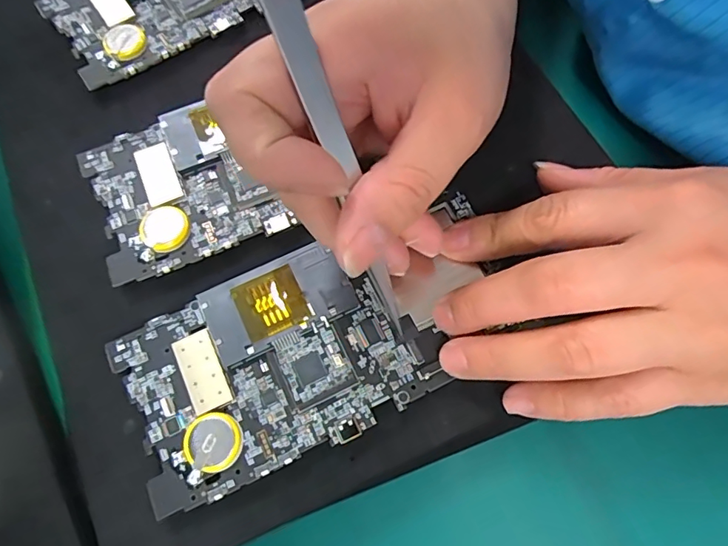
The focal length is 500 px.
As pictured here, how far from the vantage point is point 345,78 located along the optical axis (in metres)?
0.14

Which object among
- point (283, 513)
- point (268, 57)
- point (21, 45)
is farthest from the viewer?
point (21, 45)

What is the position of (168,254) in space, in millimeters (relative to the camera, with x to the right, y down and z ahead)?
(-81, -8, 207)

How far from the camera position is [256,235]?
211mm

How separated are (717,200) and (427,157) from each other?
8.8 centimetres

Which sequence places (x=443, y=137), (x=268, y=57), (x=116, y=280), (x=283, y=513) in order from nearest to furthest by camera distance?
(x=268, y=57) → (x=443, y=137) → (x=283, y=513) → (x=116, y=280)

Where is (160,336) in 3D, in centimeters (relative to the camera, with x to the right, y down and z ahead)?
(-8.0, 2.5, 19.6)

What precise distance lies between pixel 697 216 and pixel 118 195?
0.714ft

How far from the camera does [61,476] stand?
0.19 meters

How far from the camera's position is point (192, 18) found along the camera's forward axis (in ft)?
0.82

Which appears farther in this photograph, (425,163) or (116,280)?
(116,280)

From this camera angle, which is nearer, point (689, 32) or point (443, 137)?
point (443, 137)

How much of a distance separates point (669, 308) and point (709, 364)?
0.073 ft

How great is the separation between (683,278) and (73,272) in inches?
8.83

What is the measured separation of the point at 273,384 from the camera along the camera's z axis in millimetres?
188

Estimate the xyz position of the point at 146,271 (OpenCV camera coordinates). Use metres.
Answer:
(-0.089, -0.001, 0.205)

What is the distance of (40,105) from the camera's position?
0.24 metres

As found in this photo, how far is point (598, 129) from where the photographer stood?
0.864 feet

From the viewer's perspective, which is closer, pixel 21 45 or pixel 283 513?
pixel 283 513

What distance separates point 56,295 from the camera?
0.682 ft

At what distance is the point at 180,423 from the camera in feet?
0.60

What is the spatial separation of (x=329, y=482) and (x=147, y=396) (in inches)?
2.96

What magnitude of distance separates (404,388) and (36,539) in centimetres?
14.7
